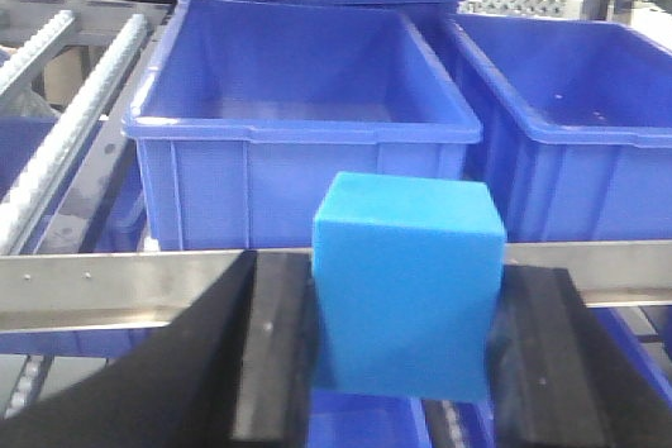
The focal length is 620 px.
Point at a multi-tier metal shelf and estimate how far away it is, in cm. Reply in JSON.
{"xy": [115, 275], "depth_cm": 63.5}
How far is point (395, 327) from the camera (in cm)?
11.0
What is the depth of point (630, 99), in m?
1.06
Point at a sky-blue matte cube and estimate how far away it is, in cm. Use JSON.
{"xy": [405, 261], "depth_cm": 10.5}
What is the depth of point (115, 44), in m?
1.22
